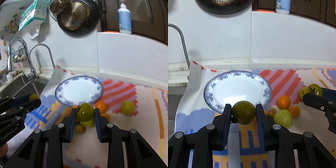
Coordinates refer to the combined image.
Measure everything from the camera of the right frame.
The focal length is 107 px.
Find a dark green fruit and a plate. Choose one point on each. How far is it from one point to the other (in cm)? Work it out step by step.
Dark green fruit: at (243, 112), depth ≈ 11.2 cm
Plate: at (217, 89), depth ≈ 35.0 cm
Difference across the image ≈ 8.8 cm
Depth difference = 35.0 − 11.2 = 23.8 cm
Total distance = √(difference across the image² + depth difference²) = √(8.8² + 23.8²) = 25.4 cm
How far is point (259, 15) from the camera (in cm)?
33.0
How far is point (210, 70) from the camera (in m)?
0.416
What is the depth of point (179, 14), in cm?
29.7
